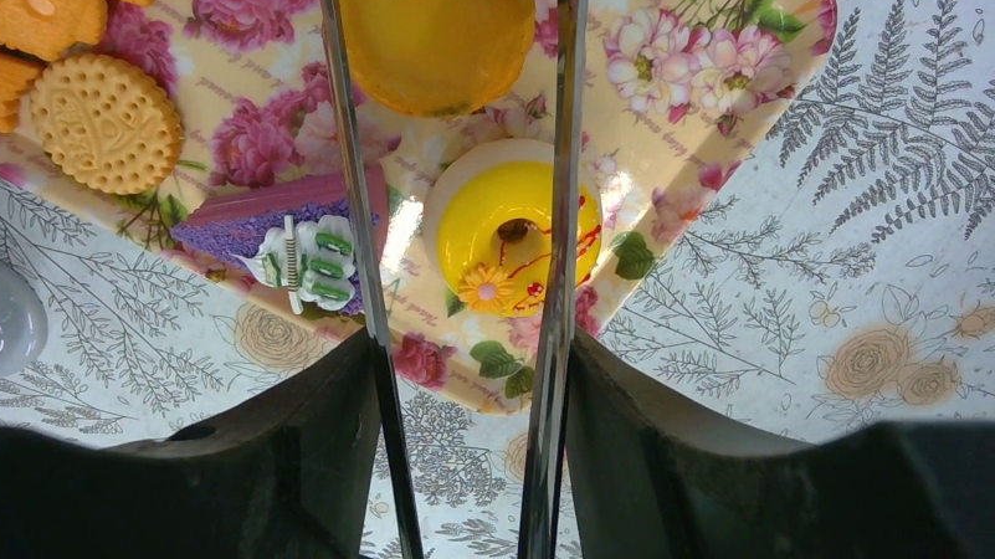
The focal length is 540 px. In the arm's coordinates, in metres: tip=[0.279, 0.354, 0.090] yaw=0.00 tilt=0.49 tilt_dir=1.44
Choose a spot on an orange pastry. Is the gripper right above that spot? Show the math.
Orange pastry: pixel (35, 0)
Spot straight below the gripper: (463, 266)
Gap right in the image ≈ -0.127 m
Gap up in the image ≈ 0.089 m
Image right, in the arm's axes = (cos(yaw), sin(yaw)) = (cos(0.00), sin(0.00)) = (1.000, 0.000)
Image up, in the arm's axes = (-sin(yaw), cos(yaw)) = (0.000, 1.000)
Move = gap right × image right + gap up × image up = -0.127 × (1.000, 0.000) + 0.089 × (0.000, 1.000) = (-0.127, 0.089) m
Target = tip + move = (0.279, 0.354) + (-0.127, 0.089) = (0.152, 0.443) m
Distance to move = √((-0.127)² + 0.089²) = 0.155 m
Lined up (within 0.02 m)? 0.155 ≥ 0.02, so no
